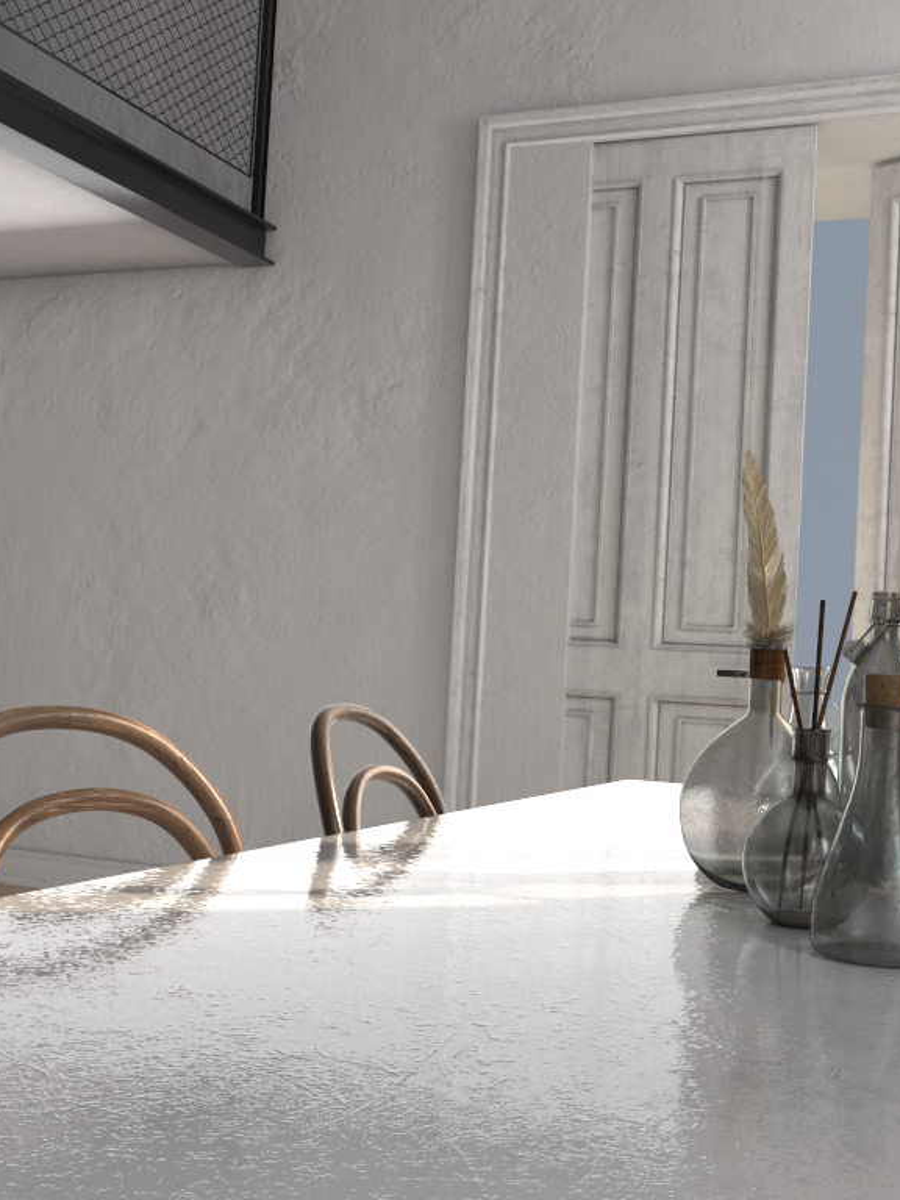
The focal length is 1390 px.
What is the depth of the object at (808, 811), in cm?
116.7
